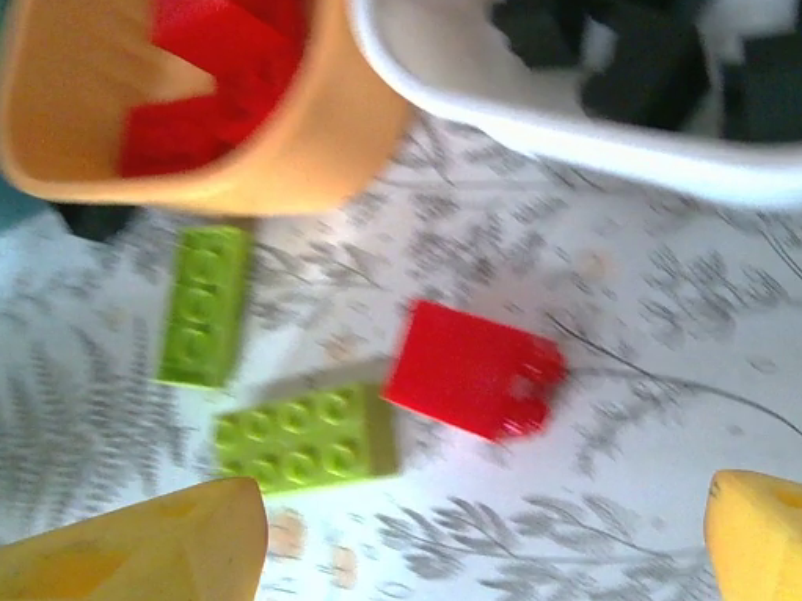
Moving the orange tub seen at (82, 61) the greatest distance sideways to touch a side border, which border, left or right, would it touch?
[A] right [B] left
[A] right
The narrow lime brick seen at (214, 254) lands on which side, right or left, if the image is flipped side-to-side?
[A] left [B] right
[B] right
